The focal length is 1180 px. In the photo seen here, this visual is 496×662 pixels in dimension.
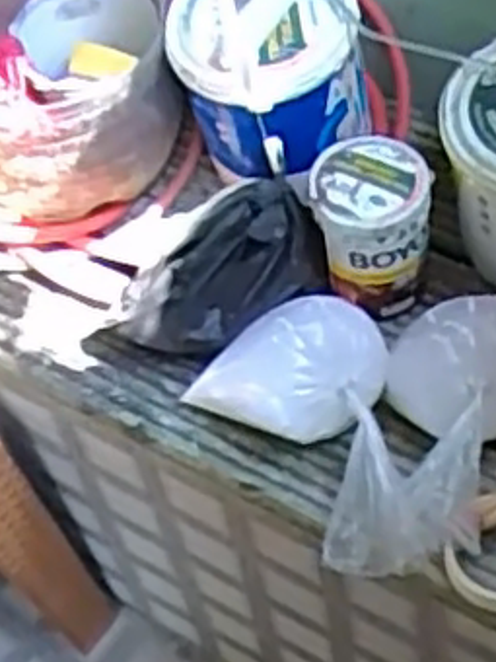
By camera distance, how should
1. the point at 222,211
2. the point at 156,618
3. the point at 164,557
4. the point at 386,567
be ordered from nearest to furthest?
the point at 386,567
the point at 222,211
the point at 164,557
the point at 156,618

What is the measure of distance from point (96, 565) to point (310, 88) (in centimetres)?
70.5

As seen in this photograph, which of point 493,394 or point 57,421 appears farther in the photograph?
point 57,421

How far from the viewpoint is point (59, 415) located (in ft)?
3.901

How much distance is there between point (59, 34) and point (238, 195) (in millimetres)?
292

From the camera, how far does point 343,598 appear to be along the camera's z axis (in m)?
1.123

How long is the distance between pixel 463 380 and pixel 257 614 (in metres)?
0.440

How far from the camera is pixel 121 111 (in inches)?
45.08

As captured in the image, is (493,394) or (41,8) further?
(41,8)

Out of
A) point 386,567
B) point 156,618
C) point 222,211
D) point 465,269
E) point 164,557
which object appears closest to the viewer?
point 386,567

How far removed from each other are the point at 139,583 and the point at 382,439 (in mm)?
554

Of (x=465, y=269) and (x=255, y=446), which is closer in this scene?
(x=255, y=446)

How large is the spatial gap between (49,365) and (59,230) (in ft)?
0.459

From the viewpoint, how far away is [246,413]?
1.086 m

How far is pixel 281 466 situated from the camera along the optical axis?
1075 mm

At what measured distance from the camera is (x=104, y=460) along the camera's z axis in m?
1.227

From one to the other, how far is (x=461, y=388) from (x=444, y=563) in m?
0.144

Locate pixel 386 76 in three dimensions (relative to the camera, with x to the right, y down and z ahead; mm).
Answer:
(147, -272, 1249)

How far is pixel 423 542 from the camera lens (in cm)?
95.3

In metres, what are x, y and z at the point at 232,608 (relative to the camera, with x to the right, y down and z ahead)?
(-0.015, 0.305, 1.354)

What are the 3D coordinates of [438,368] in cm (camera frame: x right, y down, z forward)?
(16.4, 3.3, 101.6)

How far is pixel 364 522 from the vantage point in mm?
1013

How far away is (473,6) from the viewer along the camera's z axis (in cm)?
141.0
